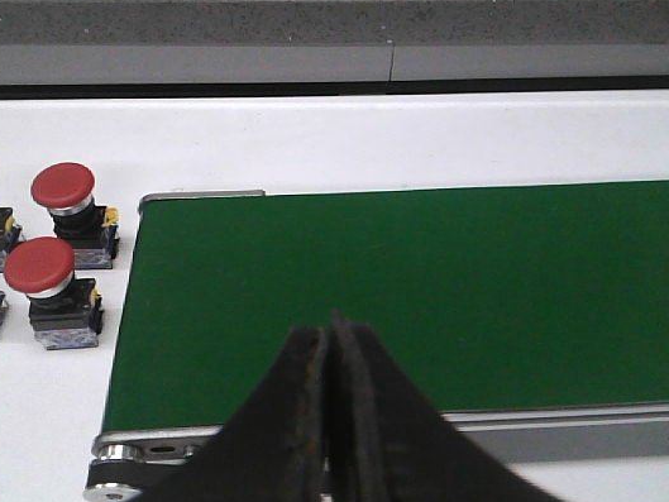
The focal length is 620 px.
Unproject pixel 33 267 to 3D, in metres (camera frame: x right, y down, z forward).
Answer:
(-0.168, 0.009, 0.348)

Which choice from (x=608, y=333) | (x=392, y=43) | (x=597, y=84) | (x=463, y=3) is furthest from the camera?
(x=597, y=84)

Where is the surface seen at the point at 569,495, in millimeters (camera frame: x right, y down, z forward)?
(130, 134, 354)

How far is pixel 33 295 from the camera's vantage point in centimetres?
34.5

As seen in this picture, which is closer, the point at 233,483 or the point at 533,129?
the point at 233,483

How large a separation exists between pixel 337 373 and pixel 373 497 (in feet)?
0.127

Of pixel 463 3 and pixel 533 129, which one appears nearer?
pixel 463 3

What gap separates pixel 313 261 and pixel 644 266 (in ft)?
0.630

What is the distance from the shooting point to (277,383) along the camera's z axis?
0.089 metres

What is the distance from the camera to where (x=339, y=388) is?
10.4 cm

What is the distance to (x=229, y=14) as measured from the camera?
19.47 inches

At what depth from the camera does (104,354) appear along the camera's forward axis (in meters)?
0.399

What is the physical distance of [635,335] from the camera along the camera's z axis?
1.105 ft

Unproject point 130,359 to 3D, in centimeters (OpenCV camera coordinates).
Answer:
(-10.5, 5.6, 32.2)

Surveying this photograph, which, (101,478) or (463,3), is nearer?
(101,478)

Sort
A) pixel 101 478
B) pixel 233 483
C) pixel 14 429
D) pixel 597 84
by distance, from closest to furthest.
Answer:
pixel 233 483
pixel 101 478
pixel 14 429
pixel 597 84

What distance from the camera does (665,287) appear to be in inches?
14.02

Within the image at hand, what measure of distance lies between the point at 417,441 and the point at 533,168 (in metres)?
0.474

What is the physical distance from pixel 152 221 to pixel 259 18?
216 millimetres

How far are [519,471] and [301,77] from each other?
14.56 inches

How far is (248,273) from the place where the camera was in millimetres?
357

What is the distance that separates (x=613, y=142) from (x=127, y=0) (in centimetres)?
41.9

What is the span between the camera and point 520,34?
523 mm
